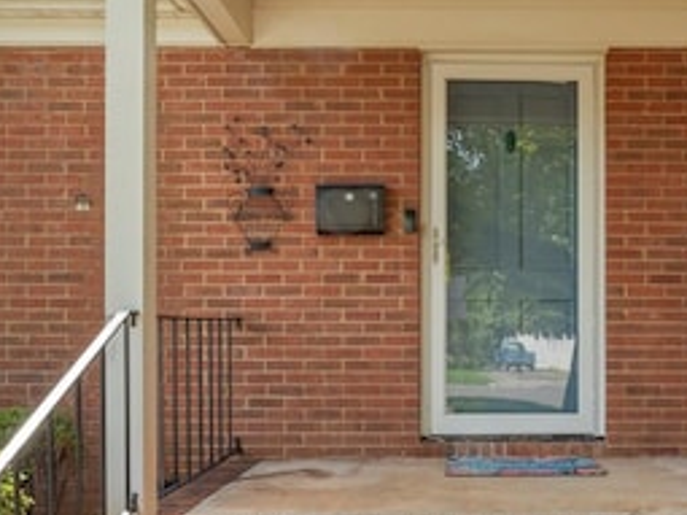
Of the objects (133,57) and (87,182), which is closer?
(133,57)

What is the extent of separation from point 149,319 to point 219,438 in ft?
5.06

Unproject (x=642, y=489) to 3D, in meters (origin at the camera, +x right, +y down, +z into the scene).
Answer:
(1.23, 0.96, 3.63)

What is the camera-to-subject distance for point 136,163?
10.6 feet

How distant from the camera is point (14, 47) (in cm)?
494

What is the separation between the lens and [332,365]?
183 inches

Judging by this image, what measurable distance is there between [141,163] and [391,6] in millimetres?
1877

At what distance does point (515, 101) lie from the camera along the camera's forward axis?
15.3ft

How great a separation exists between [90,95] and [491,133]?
6.72 feet

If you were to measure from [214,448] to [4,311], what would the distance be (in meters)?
1.30

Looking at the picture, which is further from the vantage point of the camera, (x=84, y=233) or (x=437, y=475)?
(x=84, y=233)

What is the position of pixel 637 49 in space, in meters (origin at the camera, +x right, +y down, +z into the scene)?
(1.47, -1.04, 4.47)

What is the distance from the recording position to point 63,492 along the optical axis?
448 centimetres

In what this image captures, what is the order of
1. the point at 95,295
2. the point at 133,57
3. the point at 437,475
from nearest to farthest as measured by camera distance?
the point at 133,57 < the point at 437,475 < the point at 95,295

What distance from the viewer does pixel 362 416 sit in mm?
4608

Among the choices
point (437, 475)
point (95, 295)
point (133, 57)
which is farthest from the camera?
point (95, 295)

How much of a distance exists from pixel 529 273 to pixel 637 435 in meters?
0.98

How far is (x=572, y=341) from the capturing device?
459 centimetres

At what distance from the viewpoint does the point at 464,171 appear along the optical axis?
15.4ft

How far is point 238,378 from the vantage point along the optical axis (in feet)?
15.4

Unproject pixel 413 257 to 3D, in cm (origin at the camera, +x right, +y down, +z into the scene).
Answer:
(36, 0, 462)

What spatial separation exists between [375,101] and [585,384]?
5.86 ft

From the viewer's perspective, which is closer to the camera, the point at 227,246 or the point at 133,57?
the point at 133,57
